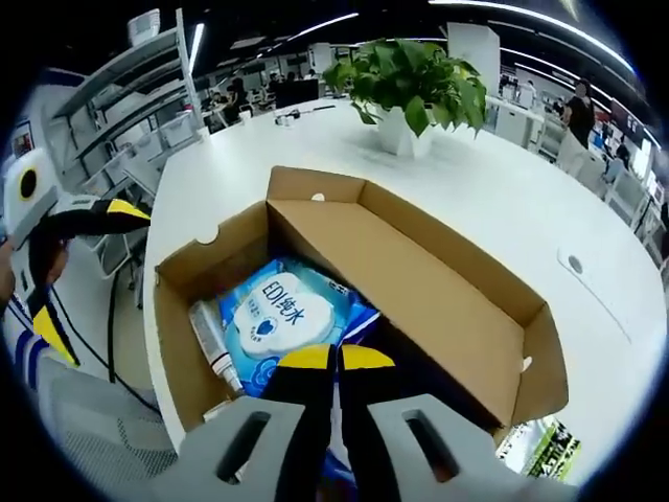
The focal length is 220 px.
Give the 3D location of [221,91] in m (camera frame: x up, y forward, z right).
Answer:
(4.100, 4.134, -3.019)

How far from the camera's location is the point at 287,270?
8.21 inches

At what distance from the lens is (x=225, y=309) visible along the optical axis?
194 millimetres

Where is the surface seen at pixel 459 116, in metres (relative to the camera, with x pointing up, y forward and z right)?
(0.279, 0.356, 0.264)

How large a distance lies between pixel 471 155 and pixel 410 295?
0.541 m

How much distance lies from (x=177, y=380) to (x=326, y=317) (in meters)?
0.127

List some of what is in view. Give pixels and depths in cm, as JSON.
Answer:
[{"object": "lid", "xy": [409, 263], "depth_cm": 20.6}, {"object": "open box", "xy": [419, 281], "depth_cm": 17.8}, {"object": "small bottle", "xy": [213, 345], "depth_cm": 17.6}, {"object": "blue wipes pack", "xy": [281, 314], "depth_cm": 15.8}]

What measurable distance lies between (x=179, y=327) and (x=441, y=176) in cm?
50.0

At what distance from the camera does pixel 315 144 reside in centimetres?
59.5

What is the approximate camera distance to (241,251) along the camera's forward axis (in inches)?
9.56

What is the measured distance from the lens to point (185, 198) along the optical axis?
1.601 ft

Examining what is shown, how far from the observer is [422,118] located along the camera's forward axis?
1.060 ft

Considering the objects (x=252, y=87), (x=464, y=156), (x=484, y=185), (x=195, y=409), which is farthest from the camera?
(x=252, y=87)

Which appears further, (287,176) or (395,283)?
(287,176)

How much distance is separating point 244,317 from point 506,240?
0.364 m

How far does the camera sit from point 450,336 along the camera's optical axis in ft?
0.406

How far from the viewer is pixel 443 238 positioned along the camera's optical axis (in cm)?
23.8

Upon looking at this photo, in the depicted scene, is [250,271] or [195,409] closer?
[195,409]
